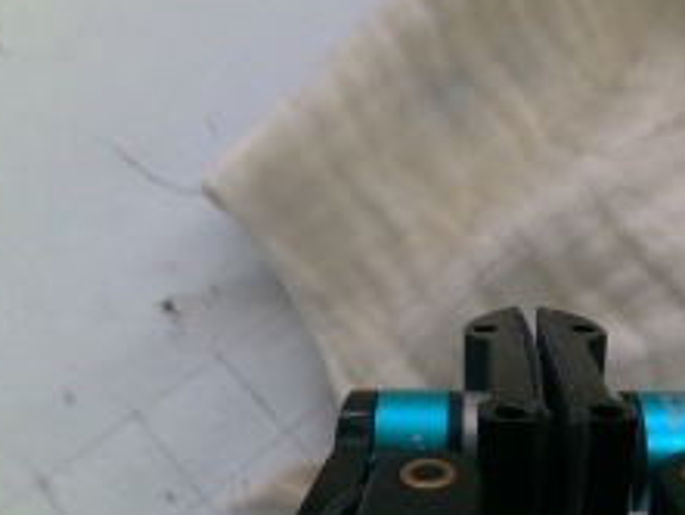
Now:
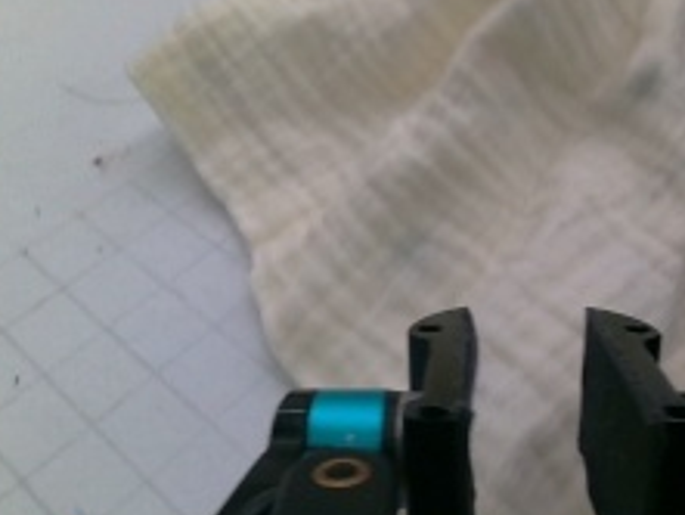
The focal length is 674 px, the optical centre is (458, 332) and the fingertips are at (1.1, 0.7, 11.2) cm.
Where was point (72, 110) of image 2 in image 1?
[131, 196]
